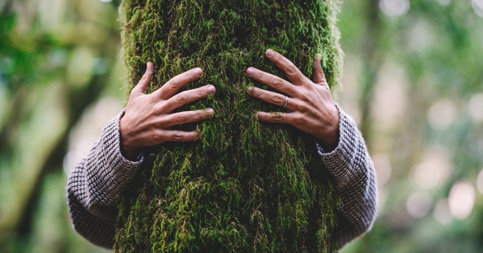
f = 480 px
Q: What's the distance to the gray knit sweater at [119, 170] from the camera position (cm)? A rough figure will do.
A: 74 cm or so.
